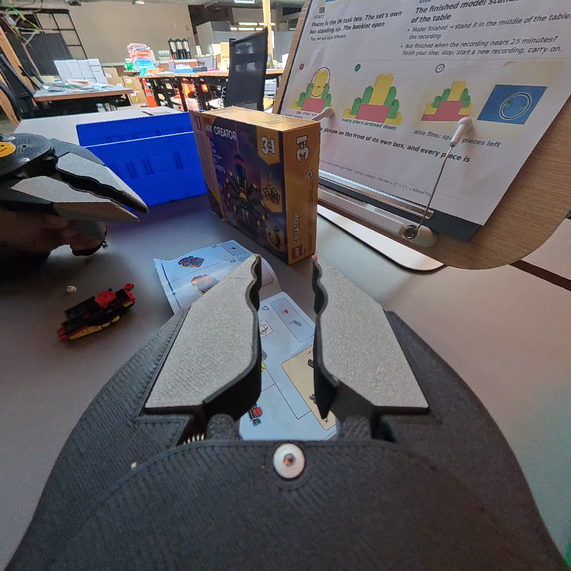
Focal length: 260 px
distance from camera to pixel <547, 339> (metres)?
Its depth is about 0.216 m.
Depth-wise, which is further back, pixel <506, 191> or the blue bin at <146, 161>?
It's the blue bin at <146, 161>.
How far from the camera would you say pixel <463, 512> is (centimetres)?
It's about 4.4 cm away.
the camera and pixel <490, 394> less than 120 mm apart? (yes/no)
No.
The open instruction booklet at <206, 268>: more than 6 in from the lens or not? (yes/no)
Yes.
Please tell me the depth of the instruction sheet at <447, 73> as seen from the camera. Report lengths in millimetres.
Depth: 209 mm.
